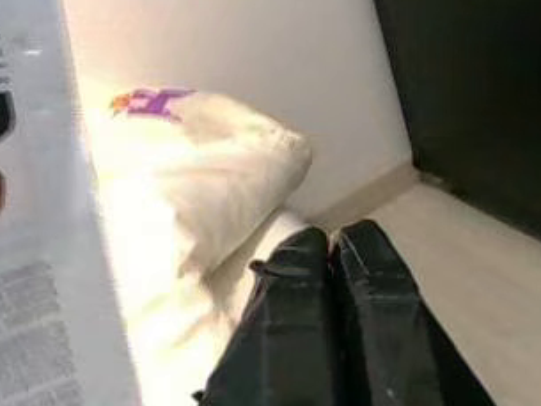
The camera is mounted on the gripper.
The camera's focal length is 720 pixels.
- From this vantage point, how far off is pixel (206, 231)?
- Close to 65.6cm.
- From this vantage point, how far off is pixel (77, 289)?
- Close to 19.5cm.
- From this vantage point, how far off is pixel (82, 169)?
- Close to 19.1cm.
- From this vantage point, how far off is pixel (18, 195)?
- Close to 18.2cm.
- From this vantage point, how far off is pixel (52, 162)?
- Close to 18.6cm.
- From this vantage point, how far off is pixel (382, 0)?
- Close to 122.6cm.
